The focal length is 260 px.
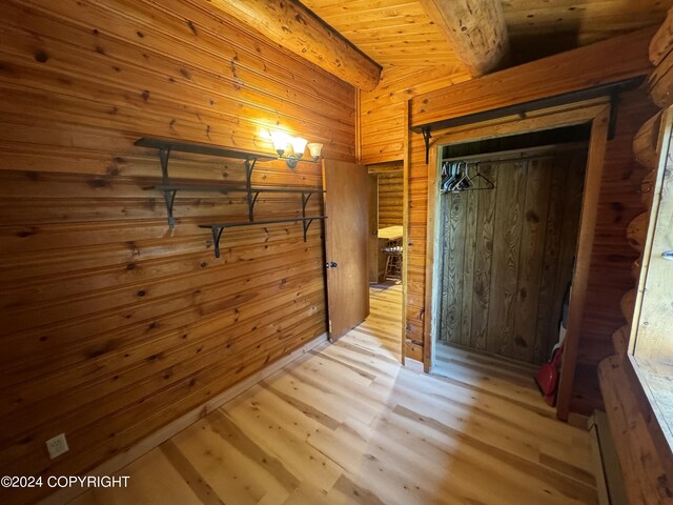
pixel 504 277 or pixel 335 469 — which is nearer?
pixel 335 469

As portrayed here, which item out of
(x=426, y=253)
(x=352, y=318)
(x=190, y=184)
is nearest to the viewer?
(x=190, y=184)

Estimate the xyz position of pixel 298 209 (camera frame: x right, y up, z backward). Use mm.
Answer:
(-387, 430, -2664)

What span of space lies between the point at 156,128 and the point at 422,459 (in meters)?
2.65

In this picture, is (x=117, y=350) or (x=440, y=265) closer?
(x=117, y=350)

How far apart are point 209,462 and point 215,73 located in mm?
2639

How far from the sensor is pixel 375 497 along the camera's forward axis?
1427mm

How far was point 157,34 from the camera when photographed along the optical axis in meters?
1.63

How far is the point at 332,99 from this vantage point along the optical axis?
2896 mm

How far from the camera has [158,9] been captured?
5.35 ft

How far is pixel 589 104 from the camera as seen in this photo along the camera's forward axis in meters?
1.57

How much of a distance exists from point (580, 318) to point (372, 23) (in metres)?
2.63

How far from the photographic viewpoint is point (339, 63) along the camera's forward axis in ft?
7.91

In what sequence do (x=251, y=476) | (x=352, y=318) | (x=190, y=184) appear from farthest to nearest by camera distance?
(x=352, y=318) > (x=190, y=184) > (x=251, y=476)

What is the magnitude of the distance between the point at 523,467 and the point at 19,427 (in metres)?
2.72

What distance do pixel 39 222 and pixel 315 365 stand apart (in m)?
2.26

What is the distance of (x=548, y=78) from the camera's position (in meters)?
1.67

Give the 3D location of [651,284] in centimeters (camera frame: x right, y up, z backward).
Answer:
(136, -14, -114)

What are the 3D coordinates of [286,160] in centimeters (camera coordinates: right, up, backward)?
(-47, 86, -247)

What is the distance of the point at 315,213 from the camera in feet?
9.44

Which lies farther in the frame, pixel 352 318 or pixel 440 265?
pixel 352 318

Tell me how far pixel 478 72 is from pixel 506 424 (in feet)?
8.15

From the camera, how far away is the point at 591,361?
1757mm
